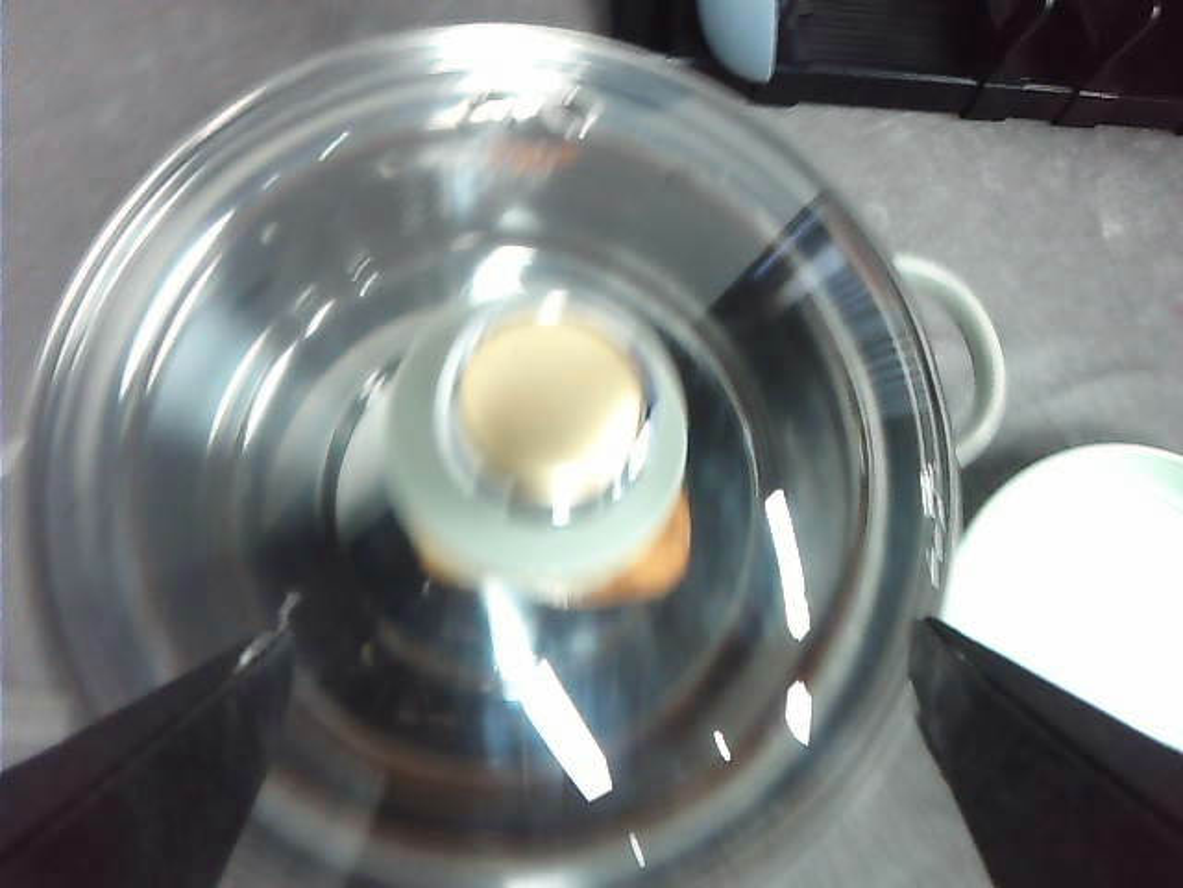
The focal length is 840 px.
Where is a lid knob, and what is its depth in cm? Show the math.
Position in the image: (546, 446)
Edge pixels: (480, 346), (622, 471)
Apparent size = sqrt((622 - 480)^2 + (471 - 346)^2) = 189 px
Real size: about 3.9 cm
Depth = focal length * real size / apparent size = 840 * 3.9 / 189 = 17.3 cm
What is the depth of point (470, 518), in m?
0.188
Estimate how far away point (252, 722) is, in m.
0.097
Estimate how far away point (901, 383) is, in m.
0.253
